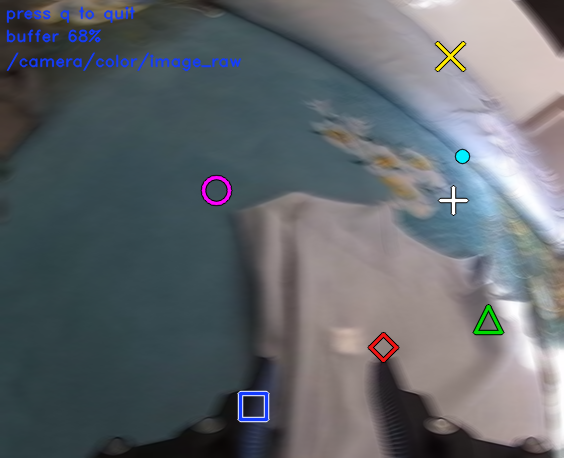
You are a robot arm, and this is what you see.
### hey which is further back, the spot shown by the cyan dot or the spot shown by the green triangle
The spot shown by the cyan dot

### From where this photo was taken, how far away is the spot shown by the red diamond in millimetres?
About 195 millimetres

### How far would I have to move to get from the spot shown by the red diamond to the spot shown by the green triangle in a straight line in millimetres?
About 134 millimetres

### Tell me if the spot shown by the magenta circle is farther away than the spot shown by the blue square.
Yep

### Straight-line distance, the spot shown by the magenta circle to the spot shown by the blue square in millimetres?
About 164 millimetres

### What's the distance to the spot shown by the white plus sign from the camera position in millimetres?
About 386 millimetres

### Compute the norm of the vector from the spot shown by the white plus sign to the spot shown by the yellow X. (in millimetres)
About 942 millimetres

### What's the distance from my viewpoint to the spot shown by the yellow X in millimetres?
About 958 millimetres

